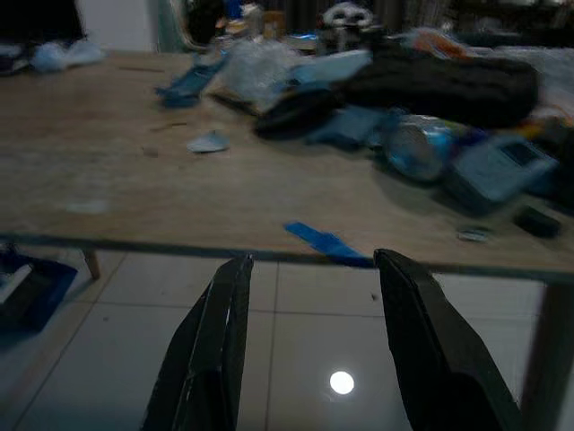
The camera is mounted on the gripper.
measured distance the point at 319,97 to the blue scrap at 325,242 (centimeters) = 21.7
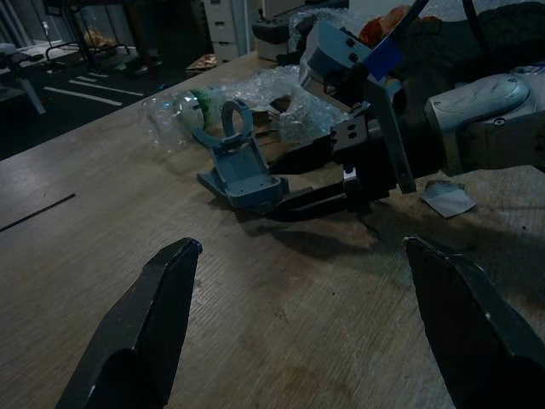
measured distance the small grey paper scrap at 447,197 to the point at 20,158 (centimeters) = 50.9
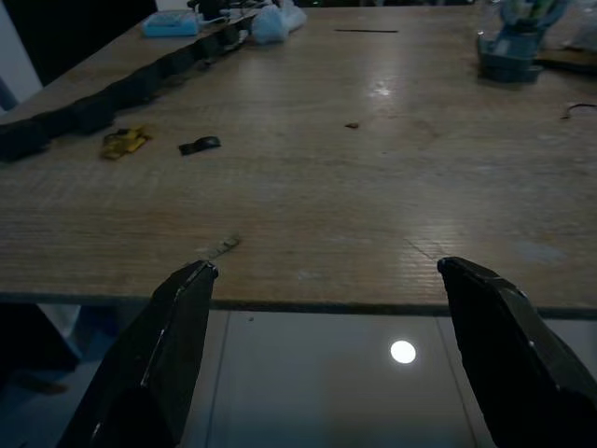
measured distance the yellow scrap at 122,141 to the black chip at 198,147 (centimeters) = 7.2
